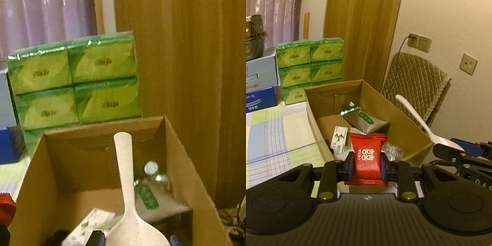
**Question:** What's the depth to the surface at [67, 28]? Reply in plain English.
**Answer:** Seen from the camera, the surface at [67, 28] lies at a depth of 1.57 m.

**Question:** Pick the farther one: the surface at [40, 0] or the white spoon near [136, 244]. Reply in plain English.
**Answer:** Comparing the white spoon near [136, 244] and the surface at [40, 0], the more distant object is the surface at [40, 0].

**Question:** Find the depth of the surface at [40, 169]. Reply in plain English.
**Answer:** From the lens, the surface at [40, 169] is about 0.48 m away.

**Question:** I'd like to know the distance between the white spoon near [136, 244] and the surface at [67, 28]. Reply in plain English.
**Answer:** Measured point to point, the white spoon near [136, 244] and the surface at [67, 28] are 1.56 m apart.

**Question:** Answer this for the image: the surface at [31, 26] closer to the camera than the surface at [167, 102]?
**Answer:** no

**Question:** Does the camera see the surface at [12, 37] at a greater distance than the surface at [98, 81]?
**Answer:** yes

